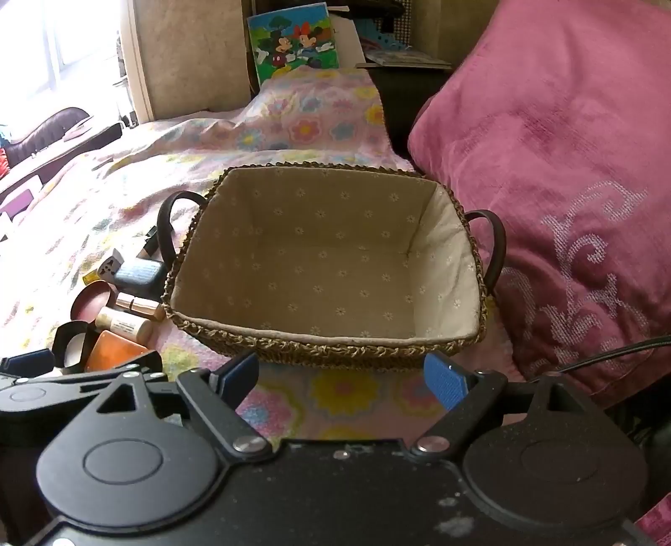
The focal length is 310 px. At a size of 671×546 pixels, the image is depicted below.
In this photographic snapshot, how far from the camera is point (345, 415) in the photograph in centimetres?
24.6

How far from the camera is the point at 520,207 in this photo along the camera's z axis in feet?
0.972

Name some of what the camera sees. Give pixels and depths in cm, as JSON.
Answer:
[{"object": "woven basket", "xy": [336, 351], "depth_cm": 18.6}, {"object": "large pink cushion", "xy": [566, 168], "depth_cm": 25.2}]

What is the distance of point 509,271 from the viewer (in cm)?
30.4

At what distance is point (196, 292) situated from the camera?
0.226 m

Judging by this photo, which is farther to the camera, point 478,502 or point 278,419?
point 278,419

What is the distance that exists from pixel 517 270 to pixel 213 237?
0.993ft

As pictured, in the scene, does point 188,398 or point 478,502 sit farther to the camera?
point 188,398

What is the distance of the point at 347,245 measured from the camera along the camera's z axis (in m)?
0.345

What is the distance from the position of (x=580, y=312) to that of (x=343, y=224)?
258 millimetres

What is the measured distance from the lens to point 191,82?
2.394 ft

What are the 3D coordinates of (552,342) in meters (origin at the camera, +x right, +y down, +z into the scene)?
(0.200, 0.061, 0.247)

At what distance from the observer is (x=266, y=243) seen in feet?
1.116

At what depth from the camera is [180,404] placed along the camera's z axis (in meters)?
0.078

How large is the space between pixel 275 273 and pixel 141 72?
898mm

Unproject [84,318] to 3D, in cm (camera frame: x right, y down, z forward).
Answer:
(-33.4, 5.0, 30.0)

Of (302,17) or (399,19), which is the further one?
(399,19)

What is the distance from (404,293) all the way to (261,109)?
1.790 feet
